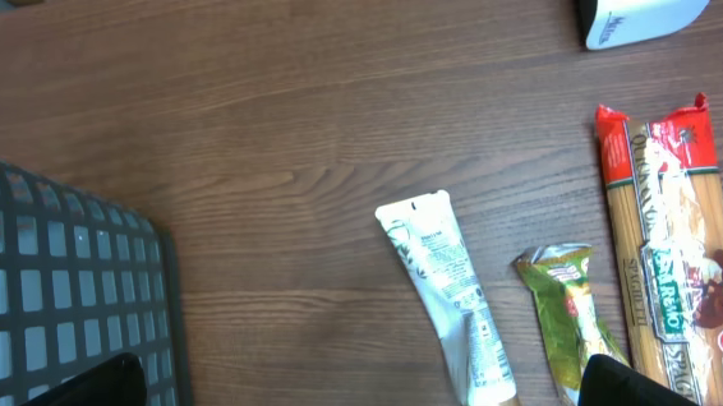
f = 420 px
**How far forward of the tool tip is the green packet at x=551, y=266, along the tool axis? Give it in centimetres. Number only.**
20.7

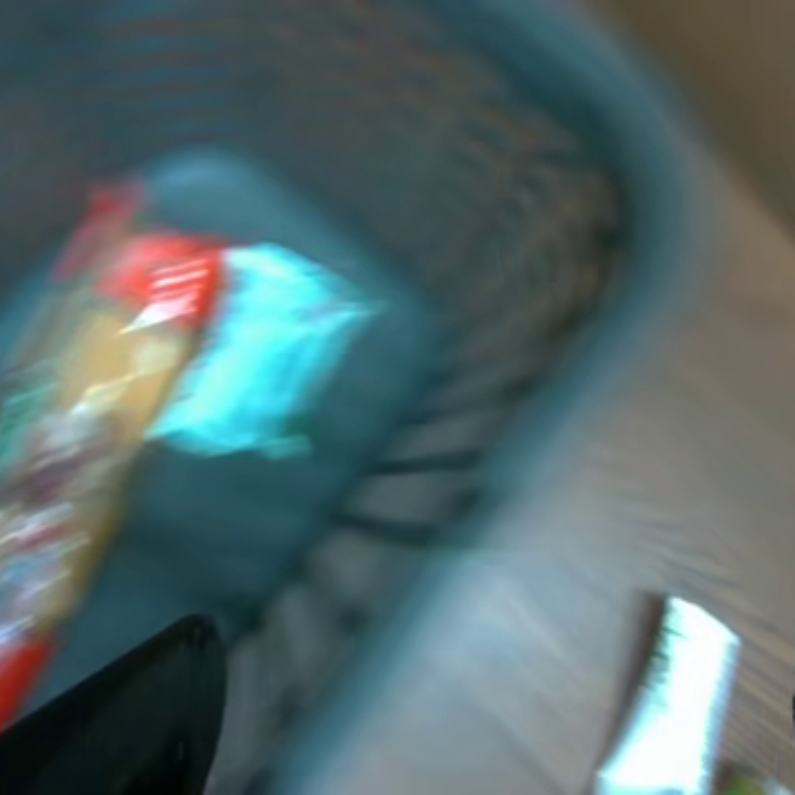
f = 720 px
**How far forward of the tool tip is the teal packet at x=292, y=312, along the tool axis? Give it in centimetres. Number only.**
35.8

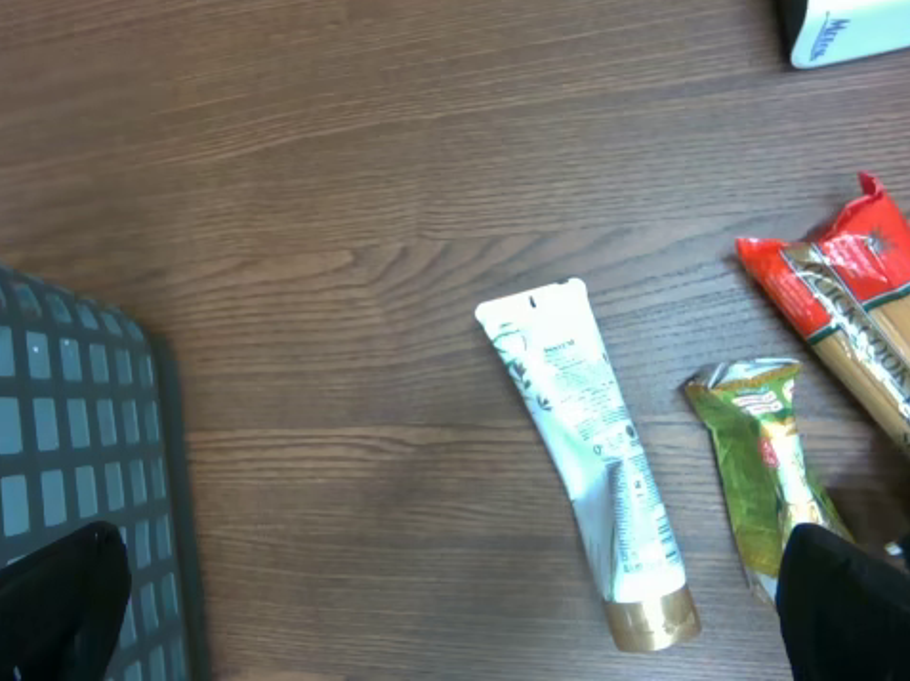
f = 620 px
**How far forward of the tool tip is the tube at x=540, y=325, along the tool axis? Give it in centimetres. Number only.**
26.8

